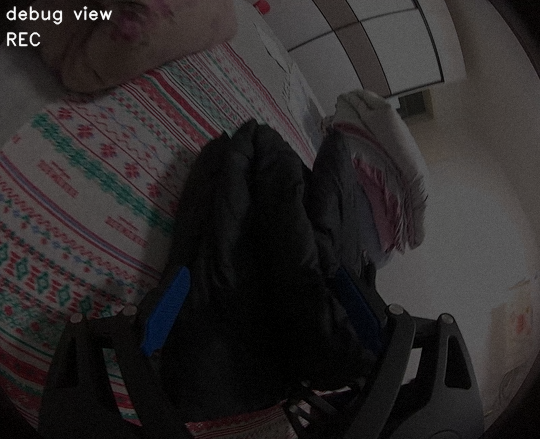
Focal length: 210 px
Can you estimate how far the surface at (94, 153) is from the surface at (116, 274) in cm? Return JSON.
{"answer_cm": 11}
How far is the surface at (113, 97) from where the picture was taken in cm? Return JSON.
{"answer_cm": 15}
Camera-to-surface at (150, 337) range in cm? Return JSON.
{"answer_cm": 6}
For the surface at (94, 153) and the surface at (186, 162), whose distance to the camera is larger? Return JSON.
{"answer": "surface at (186, 162)"}
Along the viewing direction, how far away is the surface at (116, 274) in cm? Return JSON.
{"answer_cm": 13}
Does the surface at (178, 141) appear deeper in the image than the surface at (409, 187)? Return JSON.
{"answer": false}
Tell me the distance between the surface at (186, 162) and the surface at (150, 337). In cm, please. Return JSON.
{"answer_cm": 20}
